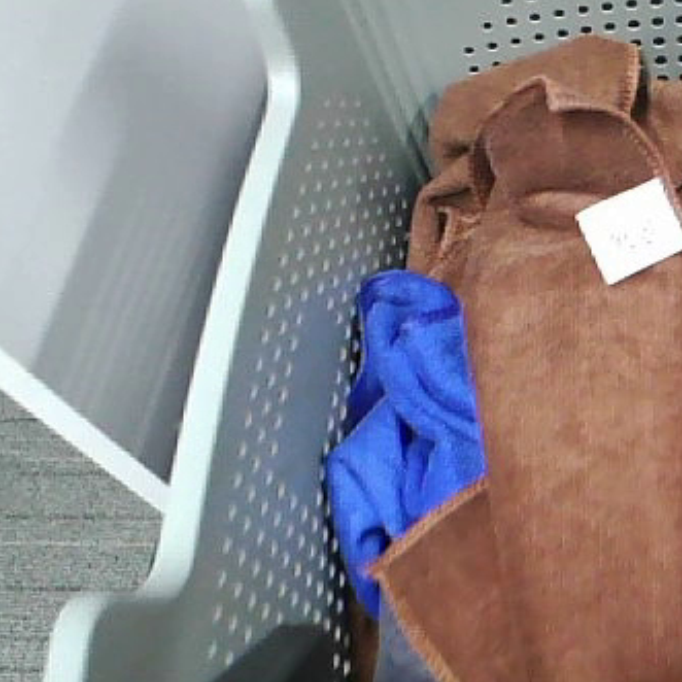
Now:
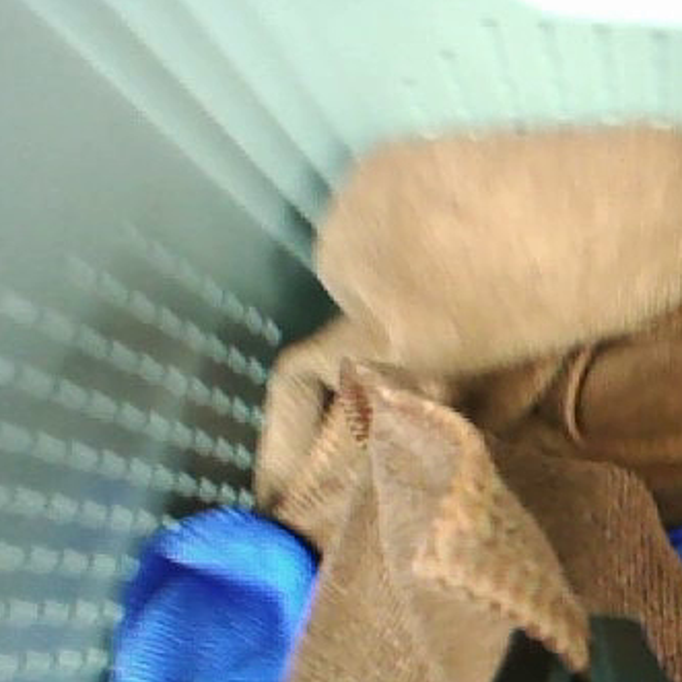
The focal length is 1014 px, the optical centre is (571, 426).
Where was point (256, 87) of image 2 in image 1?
[399, 48]
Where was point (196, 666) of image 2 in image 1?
[407, 316]
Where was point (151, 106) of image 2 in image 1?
[360, 47]
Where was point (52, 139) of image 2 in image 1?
[332, 41]
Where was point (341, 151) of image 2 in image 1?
[434, 96]
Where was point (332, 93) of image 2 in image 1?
[431, 55]
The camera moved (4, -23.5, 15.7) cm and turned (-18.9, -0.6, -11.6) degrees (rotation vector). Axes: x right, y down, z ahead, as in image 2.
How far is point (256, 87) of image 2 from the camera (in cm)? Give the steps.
Same point in image 1: (399, 48)
Lens distortion: small
Without the rotation = (399, 48) rotated by (18.9, 0.6, 11.6) degrees = (509, -437)
Parallax in y = -437 − 87 = -524 px
Pixels from centre = -437 − 426 = -863 px
Depth = (focal length × move down − pixels from centre × move ahead) / parallax = (1014 × (-23.5) − (-863) × 15.7) / (-524) = (-23829 − (-13549.1)) / (-524) = -10279.9 / (-524) = 19.6 cm
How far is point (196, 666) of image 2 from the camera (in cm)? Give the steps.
Same point in image 1: (407, 316)
Lens distortion: small
Without the rotation = (407, 316) rotated by (18.9, 0.6, 11.6) degrees = (466, -80)
Parallax in y = -80 − 666 = -746 px
Pixels from centre = -80 − 426 = -506 px
Depth = (focal length × move down − pixels from centre × move ahead) / parallax = (1014 × (-23.5) − (-506) × 15.7) / (-746) = (-23829 − (-7944.2)) / (-746) = -15884.8 / (-746) = 21.3 cm
